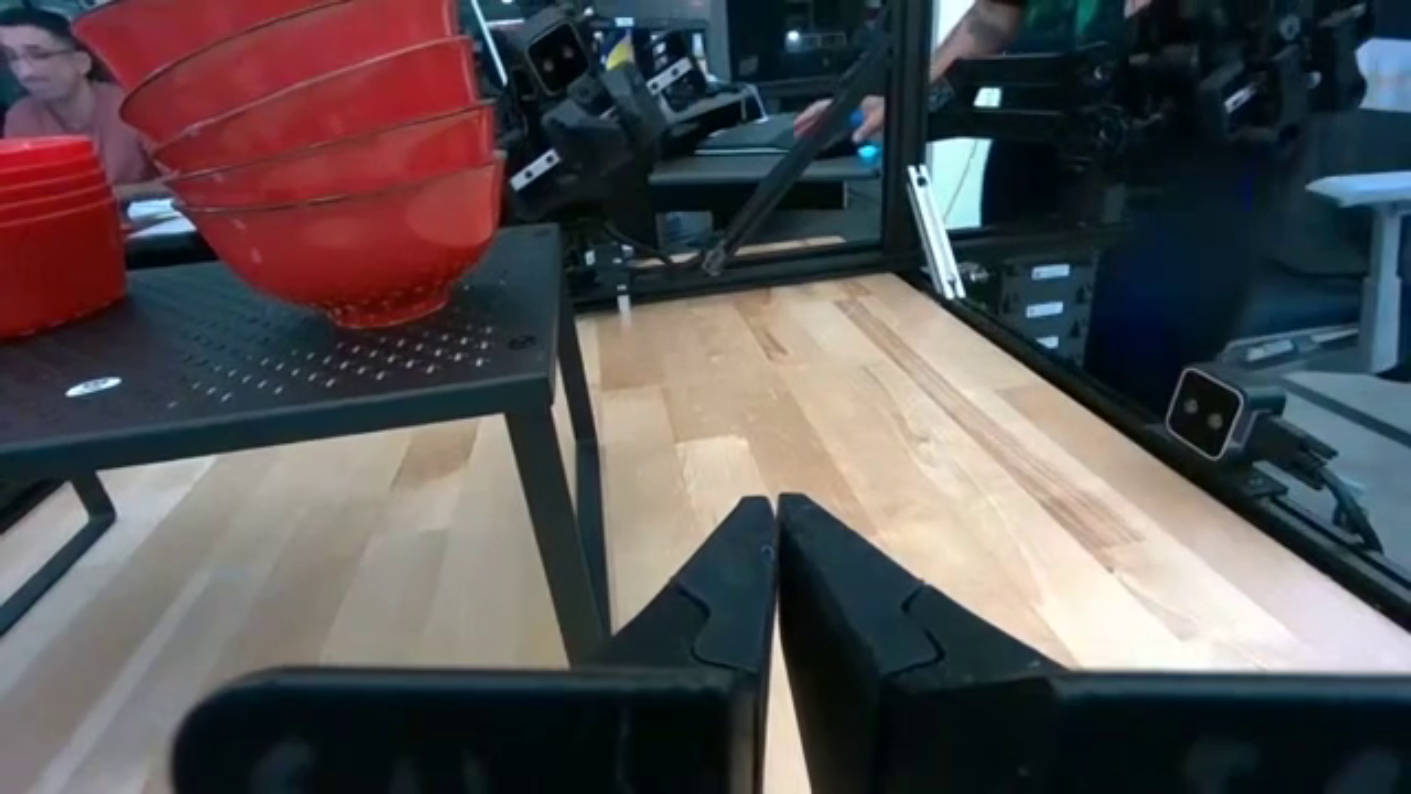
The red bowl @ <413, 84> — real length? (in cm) Roughly 10.4 cm
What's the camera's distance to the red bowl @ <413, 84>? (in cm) Roughly 23.7 cm
